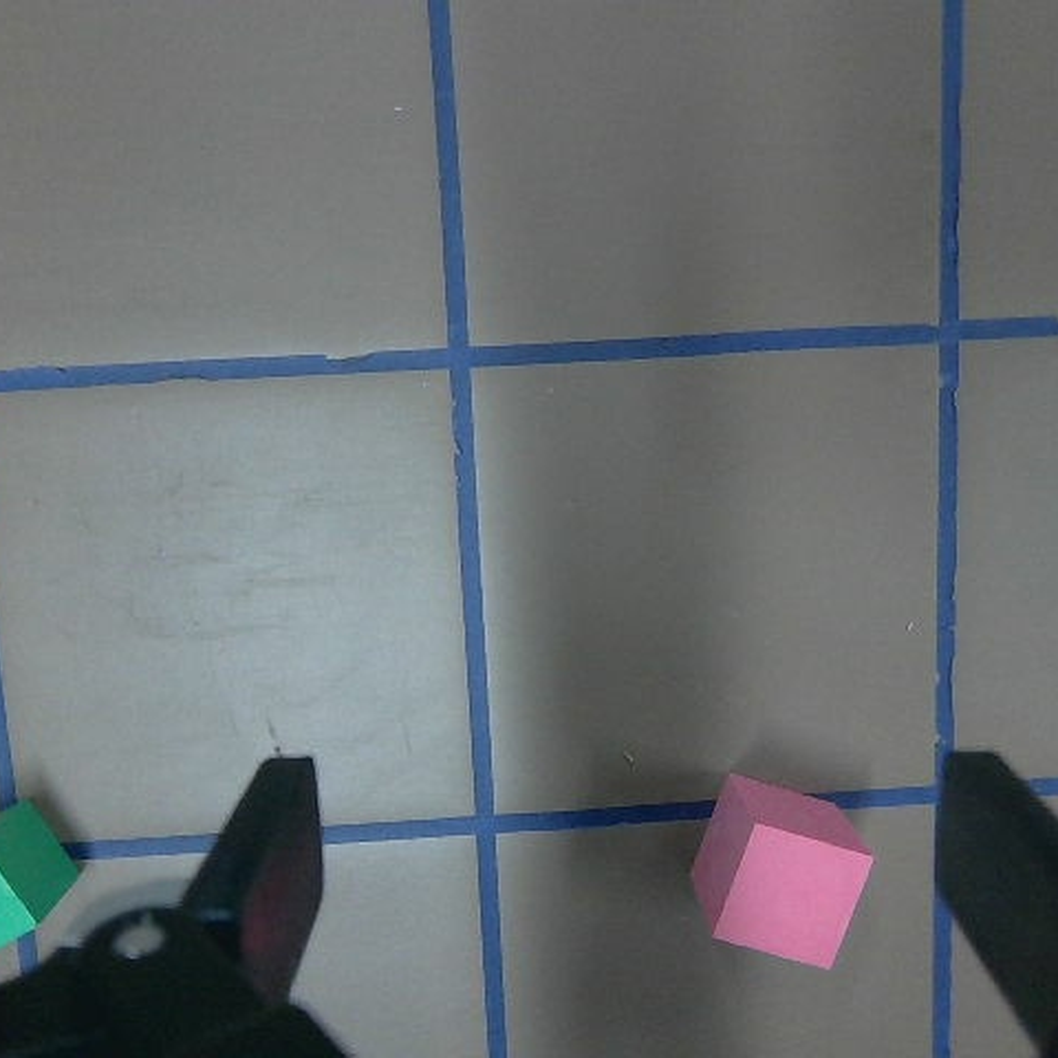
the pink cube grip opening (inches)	3.1
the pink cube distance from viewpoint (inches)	18.8
